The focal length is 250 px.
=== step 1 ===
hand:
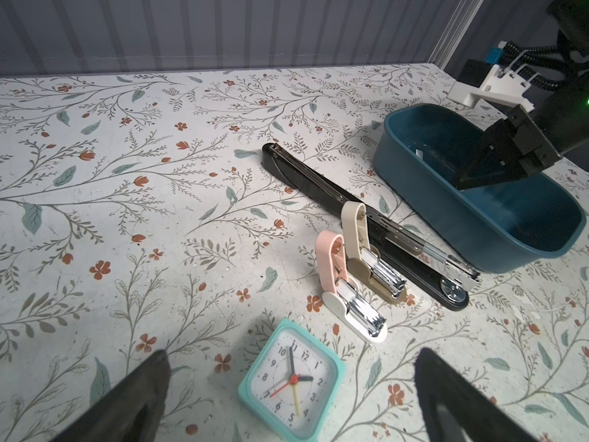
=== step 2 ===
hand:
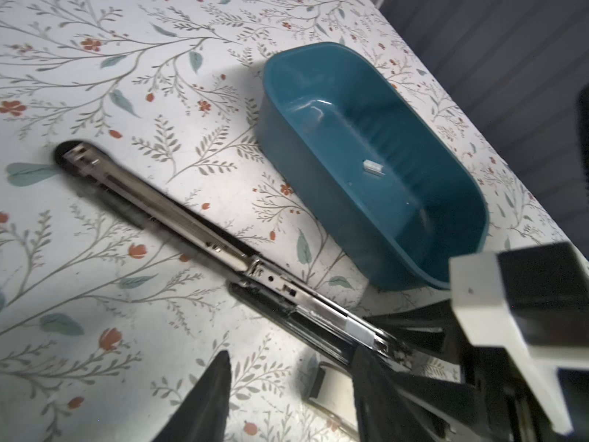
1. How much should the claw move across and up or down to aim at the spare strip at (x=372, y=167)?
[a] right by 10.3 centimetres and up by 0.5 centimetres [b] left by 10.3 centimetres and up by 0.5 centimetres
[a]
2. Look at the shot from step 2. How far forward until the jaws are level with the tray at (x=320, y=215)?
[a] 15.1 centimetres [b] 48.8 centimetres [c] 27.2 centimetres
[a]
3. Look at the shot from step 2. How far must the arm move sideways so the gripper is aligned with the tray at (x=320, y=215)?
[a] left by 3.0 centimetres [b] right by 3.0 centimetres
[b]
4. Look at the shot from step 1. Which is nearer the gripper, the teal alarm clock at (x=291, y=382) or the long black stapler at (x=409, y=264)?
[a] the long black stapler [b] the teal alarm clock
[b]
